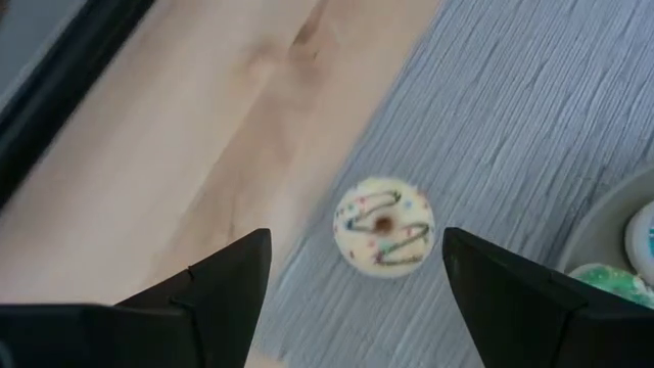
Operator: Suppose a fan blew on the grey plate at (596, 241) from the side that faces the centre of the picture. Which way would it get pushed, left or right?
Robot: right
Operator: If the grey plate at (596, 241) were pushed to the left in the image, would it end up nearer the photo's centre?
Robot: yes
